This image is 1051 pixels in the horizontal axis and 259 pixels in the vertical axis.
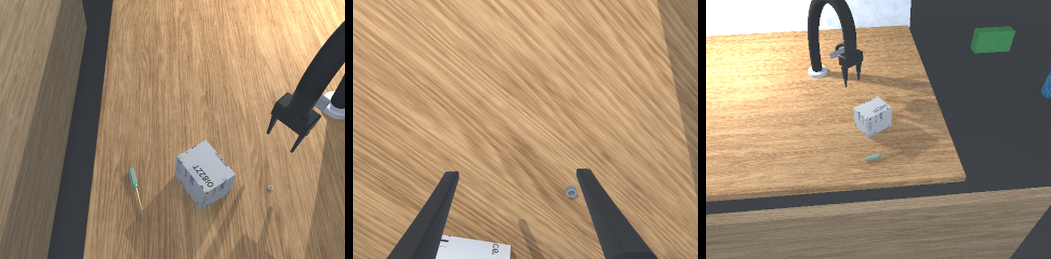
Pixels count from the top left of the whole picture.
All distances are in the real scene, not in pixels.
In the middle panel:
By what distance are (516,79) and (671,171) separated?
16.4 centimetres

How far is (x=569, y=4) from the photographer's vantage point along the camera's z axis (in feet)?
0.473

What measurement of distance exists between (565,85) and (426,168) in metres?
0.150

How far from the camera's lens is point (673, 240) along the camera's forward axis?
242 millimetres

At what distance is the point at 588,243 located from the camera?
0.800ft

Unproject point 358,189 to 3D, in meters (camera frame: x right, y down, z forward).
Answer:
(-0.173, 0.062, 0.212)

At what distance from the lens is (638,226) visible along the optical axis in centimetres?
23.3

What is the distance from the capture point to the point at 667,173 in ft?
0.671

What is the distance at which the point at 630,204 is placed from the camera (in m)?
0.220

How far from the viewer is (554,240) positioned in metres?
0.242

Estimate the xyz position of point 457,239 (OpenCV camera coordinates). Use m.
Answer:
(-0.076, 0.121, 0.237)

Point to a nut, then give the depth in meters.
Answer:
(573, 192), 0.212 meters

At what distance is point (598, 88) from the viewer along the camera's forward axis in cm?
17.0
